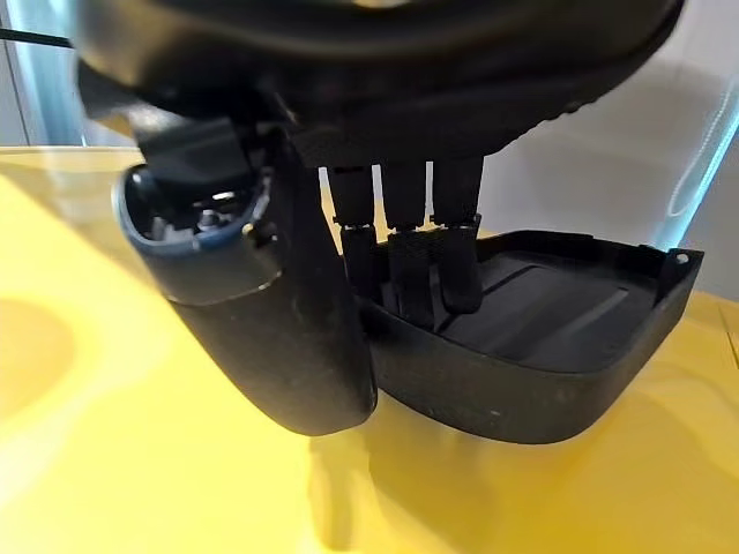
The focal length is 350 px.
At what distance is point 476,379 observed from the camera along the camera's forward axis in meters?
0.091

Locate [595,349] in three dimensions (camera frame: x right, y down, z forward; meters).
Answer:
(0.096, 0.026, 0.149)

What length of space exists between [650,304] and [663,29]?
186mm

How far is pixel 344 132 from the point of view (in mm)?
57

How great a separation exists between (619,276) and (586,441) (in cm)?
11.6

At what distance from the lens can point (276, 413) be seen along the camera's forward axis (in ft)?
0.261

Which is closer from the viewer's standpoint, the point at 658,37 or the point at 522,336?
the point at 658,37

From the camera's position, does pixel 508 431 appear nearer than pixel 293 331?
No

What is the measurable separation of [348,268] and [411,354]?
0.192ft

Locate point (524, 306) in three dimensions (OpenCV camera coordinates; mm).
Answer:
(77, 9, 172)

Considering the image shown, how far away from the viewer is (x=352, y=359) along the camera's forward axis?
77 mm

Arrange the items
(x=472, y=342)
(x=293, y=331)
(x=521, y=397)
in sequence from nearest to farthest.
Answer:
(x=293, y=331), (x=521, y=397), (x=472, y=342)

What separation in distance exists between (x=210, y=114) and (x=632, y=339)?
128mm

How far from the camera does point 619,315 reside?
177 mm

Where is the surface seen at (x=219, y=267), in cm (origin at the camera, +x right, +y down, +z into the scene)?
(-2.2, -0.3, 5.2)

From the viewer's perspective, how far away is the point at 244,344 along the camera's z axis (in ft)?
0.207

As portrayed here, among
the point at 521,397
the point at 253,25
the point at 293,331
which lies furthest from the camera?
the point at 521,397

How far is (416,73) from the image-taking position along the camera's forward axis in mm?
45

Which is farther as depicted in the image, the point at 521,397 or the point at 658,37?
the point at 521,397

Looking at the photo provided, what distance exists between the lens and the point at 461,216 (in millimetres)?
134

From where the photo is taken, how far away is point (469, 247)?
0.139m

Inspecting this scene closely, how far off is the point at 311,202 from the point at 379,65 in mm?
24

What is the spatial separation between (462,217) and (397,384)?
0.229ft
